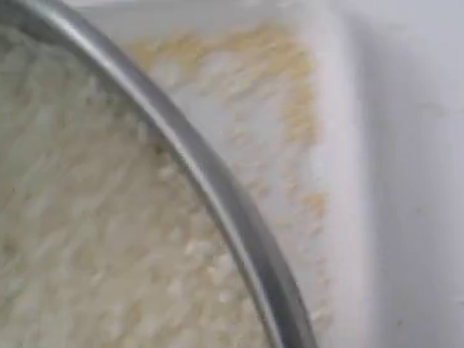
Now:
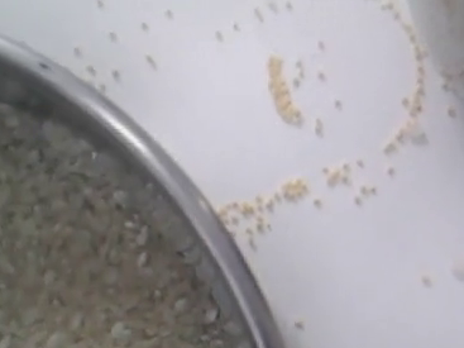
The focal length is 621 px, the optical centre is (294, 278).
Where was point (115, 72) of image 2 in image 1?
out of view
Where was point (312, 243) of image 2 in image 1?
out of view
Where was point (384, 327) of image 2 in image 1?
out of view
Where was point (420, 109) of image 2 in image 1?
out of view
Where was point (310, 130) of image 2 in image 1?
out of view
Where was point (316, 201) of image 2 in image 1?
out of view
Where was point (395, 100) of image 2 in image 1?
out of view
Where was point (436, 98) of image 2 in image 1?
out of view
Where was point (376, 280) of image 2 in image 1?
out of view
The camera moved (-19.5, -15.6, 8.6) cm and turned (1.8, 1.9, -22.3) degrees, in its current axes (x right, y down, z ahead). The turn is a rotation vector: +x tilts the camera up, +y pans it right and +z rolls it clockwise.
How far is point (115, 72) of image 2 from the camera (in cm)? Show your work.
Same point in image 1: out of view, so can't triangulate
Estimated depth ~ 15.9 cm
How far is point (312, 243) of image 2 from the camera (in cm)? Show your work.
Same point in image 1: out of view, so can't triangulate
Estimated depth ~ 14.7 cm
